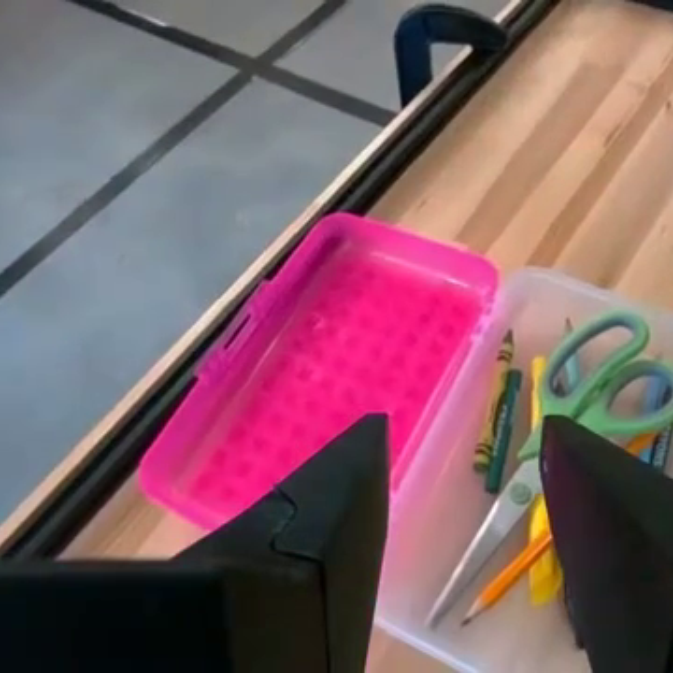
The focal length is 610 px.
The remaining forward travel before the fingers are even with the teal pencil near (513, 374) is 24.2 cm.
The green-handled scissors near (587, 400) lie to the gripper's right.
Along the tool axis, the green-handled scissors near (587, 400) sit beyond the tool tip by 20.0 cm.
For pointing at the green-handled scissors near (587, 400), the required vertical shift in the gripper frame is down.
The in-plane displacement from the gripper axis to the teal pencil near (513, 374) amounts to 4.6 cm to the right and 8.8 cm down.
